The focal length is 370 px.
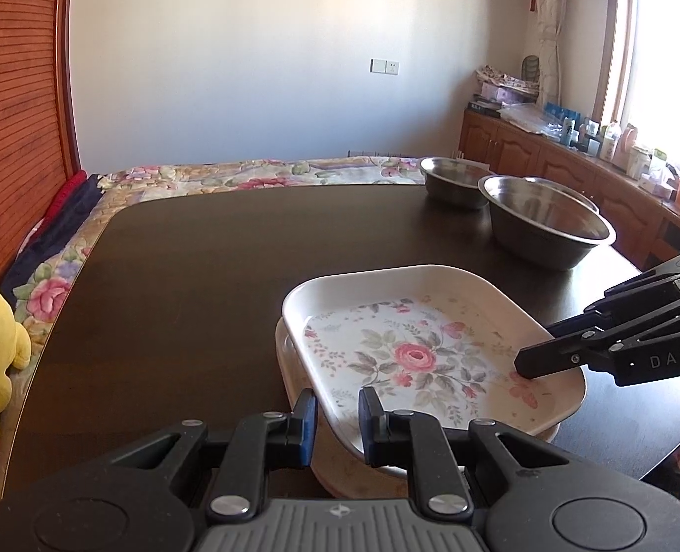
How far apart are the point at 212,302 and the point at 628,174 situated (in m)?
1.75

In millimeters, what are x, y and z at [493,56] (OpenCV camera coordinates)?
(994, -1475, 1974)

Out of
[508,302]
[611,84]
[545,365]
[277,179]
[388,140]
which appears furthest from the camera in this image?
[388,140]

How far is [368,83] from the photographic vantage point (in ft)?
6.50

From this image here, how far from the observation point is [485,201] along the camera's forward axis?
46.6 cm

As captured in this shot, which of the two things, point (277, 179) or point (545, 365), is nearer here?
point (545, 365)

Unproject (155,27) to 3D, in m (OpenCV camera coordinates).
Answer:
(-0.994, -1.389, 1.493)

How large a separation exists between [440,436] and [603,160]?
6.399 feet

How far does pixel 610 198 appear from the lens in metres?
1.20

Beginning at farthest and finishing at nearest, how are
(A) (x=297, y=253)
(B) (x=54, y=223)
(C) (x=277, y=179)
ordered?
1. (C) (x=277, y=179)
2. (B) (x=54, y=223)
3. (A) (x=297, y=253)

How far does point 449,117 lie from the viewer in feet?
7.16

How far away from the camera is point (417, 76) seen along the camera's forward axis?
6.566ft

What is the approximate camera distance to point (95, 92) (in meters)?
1.57

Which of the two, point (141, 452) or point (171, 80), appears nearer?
point (141, 452)

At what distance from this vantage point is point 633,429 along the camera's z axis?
0.18 metres

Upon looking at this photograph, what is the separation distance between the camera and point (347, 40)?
5.941 ft

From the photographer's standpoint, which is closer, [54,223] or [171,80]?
[54,223]

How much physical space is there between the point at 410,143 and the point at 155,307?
2.25 meters

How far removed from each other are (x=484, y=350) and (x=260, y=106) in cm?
207.5

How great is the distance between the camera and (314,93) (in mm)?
1953

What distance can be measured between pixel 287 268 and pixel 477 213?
11.23 inches

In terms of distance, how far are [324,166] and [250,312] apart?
4.089 feet

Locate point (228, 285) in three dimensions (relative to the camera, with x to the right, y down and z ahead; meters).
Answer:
(-0.090, 0.007, 0.292)
